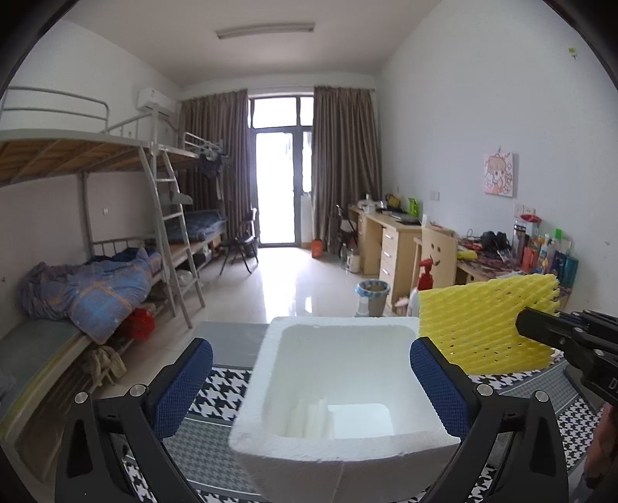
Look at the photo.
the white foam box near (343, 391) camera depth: 0.9 feet
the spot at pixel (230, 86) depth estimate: 9.2 feet
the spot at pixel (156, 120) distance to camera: 4.2 feet
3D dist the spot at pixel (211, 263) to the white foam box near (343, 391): 10.3 feet
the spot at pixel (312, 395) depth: 0.9 feet
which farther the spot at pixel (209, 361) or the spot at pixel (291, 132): the spot at pixel (291, 132)
